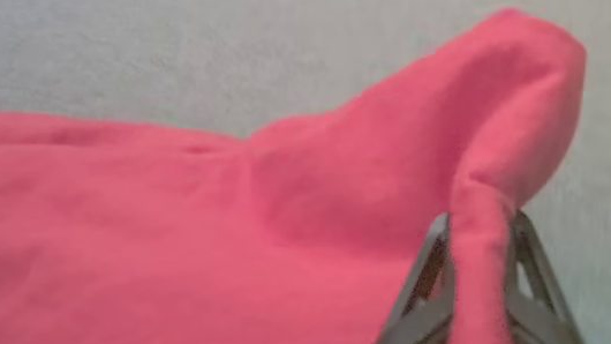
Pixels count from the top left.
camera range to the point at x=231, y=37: 272 mm
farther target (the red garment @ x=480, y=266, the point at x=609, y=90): The point at x=609, y=90
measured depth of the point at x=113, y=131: 182 mm
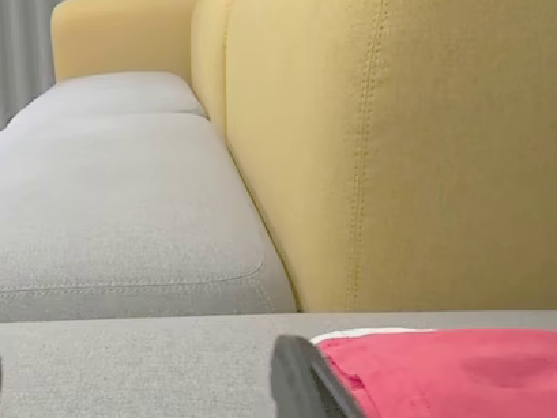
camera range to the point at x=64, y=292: 651 mm
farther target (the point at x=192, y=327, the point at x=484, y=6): The point at x=484, y=6
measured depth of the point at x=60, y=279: 658 mm
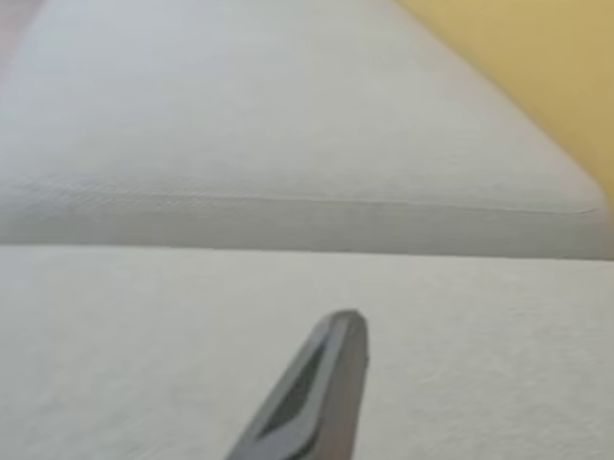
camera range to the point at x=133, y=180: 589 mm
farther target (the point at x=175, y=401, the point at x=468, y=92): The point at x=468, y=92
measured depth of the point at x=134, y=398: 304 mm
